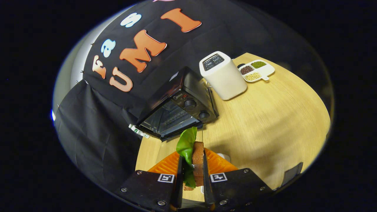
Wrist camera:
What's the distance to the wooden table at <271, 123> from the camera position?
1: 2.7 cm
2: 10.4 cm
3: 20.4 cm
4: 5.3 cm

3

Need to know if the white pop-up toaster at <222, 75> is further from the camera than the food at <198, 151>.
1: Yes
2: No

1

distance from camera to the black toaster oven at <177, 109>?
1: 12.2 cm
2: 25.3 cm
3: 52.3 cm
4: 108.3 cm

3

